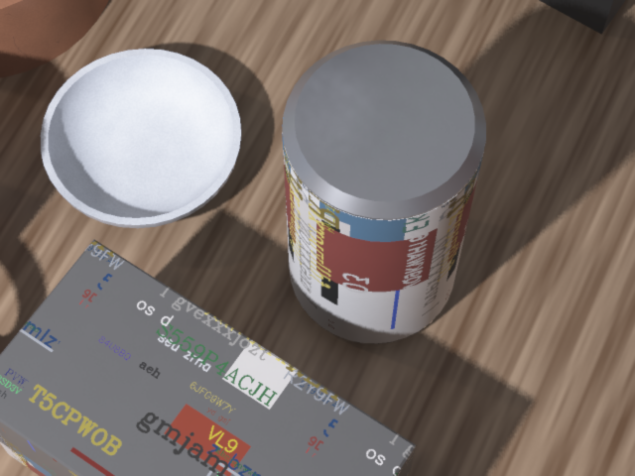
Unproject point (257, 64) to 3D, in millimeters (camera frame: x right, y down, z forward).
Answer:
(-26, -75, 592)

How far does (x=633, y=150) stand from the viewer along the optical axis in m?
0.574

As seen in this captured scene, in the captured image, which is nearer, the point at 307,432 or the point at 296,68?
the point at 307,432

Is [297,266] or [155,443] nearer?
[155,443]

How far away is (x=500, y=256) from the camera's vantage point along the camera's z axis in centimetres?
55.4

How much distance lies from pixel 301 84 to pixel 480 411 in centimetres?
15.6

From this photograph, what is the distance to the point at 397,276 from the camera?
0.474 meters

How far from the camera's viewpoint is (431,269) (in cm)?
48.1

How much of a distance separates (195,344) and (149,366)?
0.056ft

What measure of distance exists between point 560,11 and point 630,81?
4.5cm

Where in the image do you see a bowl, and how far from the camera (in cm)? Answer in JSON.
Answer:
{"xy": [141, 138], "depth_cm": 57.3}

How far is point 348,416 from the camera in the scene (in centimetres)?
45.3

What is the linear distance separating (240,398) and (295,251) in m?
0.068

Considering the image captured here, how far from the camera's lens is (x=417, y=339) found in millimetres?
540

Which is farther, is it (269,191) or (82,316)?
(269,191)

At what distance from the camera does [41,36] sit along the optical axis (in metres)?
0.575

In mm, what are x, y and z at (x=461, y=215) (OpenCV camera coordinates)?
(48, -7, 460)

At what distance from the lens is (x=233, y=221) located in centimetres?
56.1
